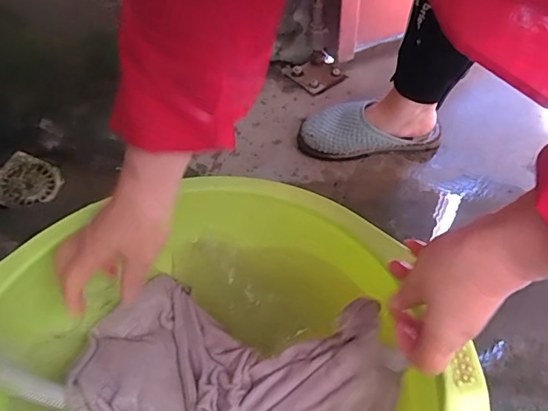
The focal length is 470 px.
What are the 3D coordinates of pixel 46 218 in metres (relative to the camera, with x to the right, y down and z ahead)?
(-0.391, 0.022, 0.836)

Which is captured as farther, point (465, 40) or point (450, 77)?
point (450, 77)

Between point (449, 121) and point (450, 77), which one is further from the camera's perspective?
point (449, 121)

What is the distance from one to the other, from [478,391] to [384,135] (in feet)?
1.667

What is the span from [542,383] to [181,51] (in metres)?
0.561

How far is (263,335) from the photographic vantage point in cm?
46.5

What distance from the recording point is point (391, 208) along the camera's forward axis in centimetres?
76.0

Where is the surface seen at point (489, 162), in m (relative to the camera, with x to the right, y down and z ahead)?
(0.379, -0.076, 0.791)

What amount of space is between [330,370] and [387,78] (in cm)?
74.2

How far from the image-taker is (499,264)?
0.251 m

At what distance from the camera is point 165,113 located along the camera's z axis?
0.321 meters

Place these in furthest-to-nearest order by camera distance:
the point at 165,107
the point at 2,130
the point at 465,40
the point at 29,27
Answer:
the point at 2,130
the point at 29,27
the point at 465,40
the point at 165,107

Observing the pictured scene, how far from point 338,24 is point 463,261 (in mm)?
694

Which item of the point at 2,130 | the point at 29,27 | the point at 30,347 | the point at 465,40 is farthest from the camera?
the point at 2,130

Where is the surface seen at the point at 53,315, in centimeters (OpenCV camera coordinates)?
(-21.2, 10.6, 47.0)

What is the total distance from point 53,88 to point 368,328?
2.242 ft

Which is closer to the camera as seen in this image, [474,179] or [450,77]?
[450,77]

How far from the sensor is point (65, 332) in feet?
1.595

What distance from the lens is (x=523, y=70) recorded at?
1.623ft

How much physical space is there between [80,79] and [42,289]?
0.469 metres

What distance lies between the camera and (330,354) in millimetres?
426

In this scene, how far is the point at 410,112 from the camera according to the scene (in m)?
0.741

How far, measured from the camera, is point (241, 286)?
1.588 ft
